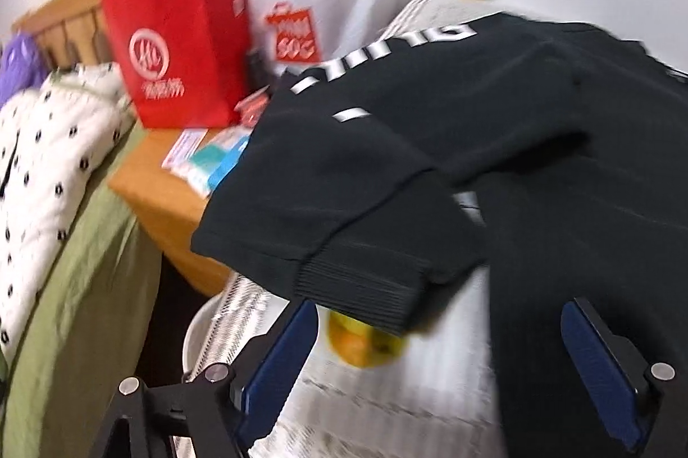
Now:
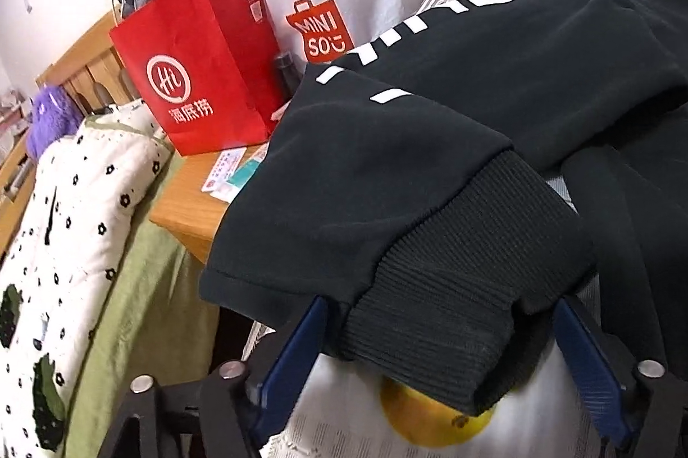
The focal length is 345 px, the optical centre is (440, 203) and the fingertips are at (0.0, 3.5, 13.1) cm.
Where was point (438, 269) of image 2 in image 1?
[372, 248]
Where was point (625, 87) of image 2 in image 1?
[531, 128]
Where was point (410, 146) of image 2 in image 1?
[360, 157]
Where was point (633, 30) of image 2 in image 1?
[555, 80]
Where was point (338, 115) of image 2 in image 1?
[307, 124]
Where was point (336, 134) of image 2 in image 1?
[304, 140]
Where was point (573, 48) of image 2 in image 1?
[500, 92]
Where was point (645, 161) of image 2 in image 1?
[542, 187]
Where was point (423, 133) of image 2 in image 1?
[371, 149]
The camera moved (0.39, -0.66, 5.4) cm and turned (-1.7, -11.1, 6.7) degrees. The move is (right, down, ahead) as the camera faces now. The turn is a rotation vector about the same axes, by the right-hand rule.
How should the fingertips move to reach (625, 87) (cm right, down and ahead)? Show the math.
Match in image 1: (531, 128)
Lens distortion: too large to triangulate
Depth by eye ≈ 14.2 cm
Right of the camera ≈ 8.9 cm
Down from the camera ≈ -5.6 cm
From the fingertips = (right, down, depth) − fingertips = (8.9, -5.6, 14.2) − (0.0, 3.5, 13.1) = (8.9, -9.1, 1.1) cm
Between the fingers? no
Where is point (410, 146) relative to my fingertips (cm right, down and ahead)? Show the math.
Match in image 1: (360, 157)
Lens distortion: too large to triangulate
Depth by eye ≈ 13.9 cm
Right of the camera = (x − centre x) × depth / focal length = (410 − 440) × 13.9 / 345 = -1.2 cm
Down from the camera = (y − centre y) × depth / focal length = (146 − 203) × 13.9 / 345 = -2.3 cm
From the fingertips = (right, down, depth) − fingertips = (-1.2, -2.3, 13.9) − (0.0, 3.5, 13.1) = (-1.2, -5.8, 0.8) cm
Between the fingers? no
